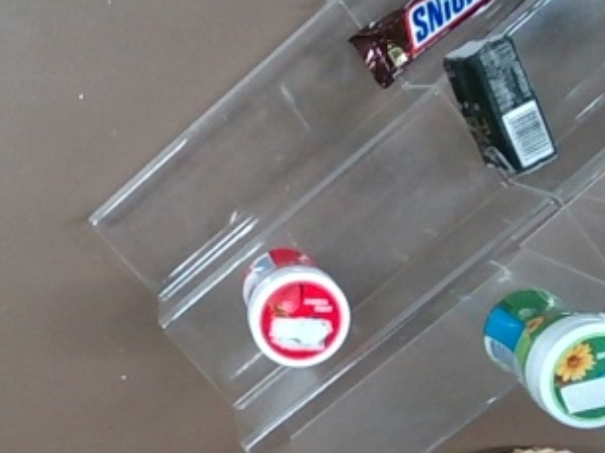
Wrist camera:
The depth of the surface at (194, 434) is 59.6 cm.
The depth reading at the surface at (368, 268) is 60.0 cm.
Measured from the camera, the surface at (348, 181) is 58.4 cm away.
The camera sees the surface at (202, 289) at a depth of 55.3 cm.
